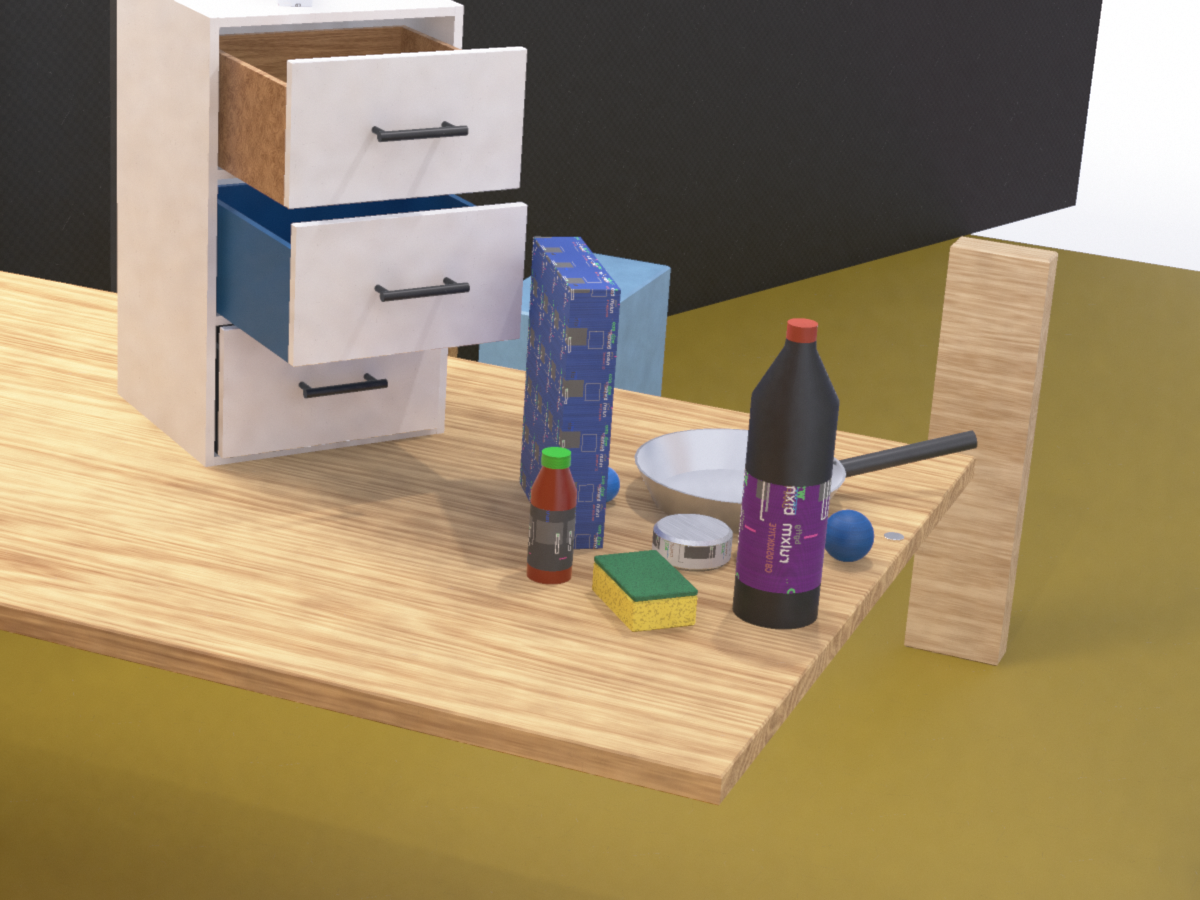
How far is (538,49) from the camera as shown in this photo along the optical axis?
5.702 m

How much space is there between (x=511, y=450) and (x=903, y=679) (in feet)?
5.260

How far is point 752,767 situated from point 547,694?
1727 mm

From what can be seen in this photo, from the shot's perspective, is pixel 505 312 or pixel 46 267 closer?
pixel 505 312

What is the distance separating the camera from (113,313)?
3.392 metres

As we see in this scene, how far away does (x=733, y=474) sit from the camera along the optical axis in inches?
116.55

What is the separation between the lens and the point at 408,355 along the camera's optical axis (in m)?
2.965

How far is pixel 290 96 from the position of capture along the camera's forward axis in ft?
8.522

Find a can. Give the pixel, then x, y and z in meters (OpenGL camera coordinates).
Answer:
[693,542], at (0.099, -0.098, -2.678)

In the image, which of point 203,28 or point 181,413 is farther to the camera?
point 181,413

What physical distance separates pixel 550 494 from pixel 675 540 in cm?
16.2

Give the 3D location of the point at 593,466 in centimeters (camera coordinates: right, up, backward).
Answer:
(-0.7, -1.8, -269.7)

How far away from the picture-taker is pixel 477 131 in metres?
2.725

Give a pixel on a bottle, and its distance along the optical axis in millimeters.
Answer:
(552,520), 2609 millimeters

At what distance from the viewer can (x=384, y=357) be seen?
294.8cm

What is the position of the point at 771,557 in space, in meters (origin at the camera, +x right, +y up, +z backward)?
(0.172, -0.108, -2.539)

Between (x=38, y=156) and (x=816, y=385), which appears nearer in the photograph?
(x=816, y=385)

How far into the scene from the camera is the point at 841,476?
9.412 ft

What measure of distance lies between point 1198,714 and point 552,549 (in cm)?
207.7
